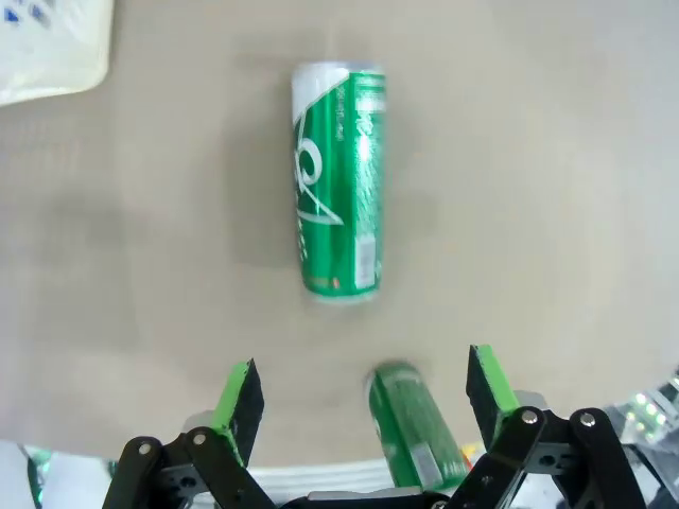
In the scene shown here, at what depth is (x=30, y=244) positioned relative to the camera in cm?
21.9

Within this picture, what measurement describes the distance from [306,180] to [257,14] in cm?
11.4

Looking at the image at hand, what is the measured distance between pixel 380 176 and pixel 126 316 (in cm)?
21.0

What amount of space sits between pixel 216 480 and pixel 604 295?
1.371ft

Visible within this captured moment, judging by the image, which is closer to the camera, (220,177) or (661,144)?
(220,177)

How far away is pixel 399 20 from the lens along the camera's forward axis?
0.708 ft

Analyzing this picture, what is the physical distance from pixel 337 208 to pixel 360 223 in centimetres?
1.5

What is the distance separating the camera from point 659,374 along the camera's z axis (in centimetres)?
46.9

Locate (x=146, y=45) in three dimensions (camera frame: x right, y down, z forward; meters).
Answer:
(-0.122, -0.135, 0.191)

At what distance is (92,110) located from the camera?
0.650ft

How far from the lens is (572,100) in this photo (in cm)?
25.8

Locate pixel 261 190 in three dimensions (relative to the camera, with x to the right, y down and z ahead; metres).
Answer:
(-0.052, -0.046, 0.243)

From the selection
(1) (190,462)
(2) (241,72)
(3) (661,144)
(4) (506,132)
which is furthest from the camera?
(3) (661,144)

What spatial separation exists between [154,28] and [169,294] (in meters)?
0.18

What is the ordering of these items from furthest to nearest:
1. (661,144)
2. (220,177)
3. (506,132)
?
(661,144), (506,132), (220,177)

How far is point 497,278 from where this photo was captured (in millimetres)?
308

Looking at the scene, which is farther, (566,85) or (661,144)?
(661,144)

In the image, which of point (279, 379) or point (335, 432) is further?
point (335, 432)

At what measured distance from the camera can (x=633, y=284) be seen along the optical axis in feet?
1.18

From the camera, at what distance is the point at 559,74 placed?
0.813ft

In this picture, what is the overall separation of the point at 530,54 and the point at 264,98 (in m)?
0.20

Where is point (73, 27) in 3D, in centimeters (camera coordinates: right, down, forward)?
(-16.7, -14.6, 16.3)

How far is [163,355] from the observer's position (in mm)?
276
